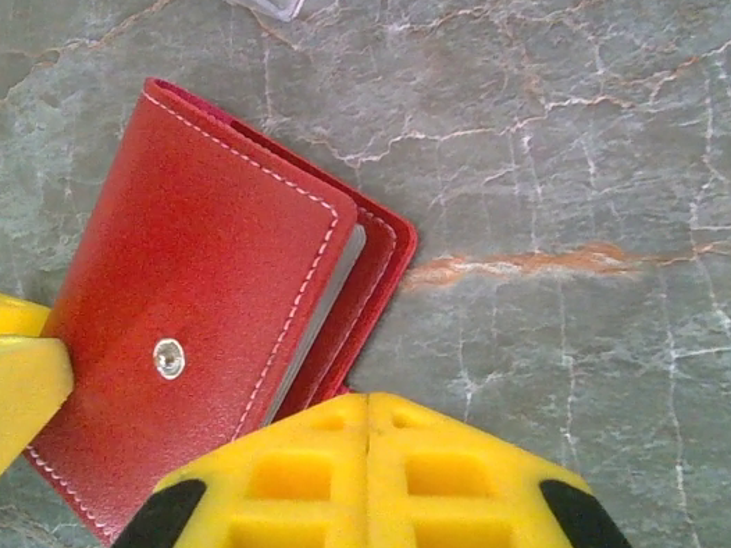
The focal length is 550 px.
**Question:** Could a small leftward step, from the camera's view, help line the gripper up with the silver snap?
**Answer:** yes

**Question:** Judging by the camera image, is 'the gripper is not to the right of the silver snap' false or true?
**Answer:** false

